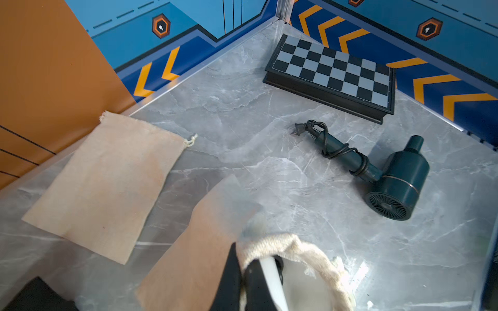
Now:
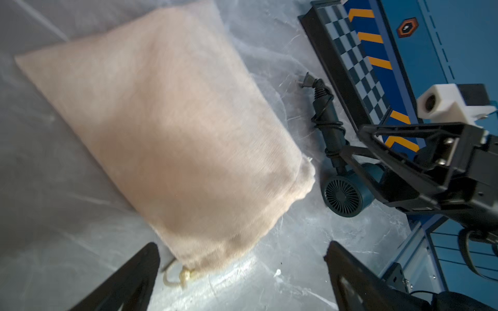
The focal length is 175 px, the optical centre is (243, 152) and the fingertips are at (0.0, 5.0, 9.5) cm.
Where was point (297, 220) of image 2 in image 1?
[361, 248]
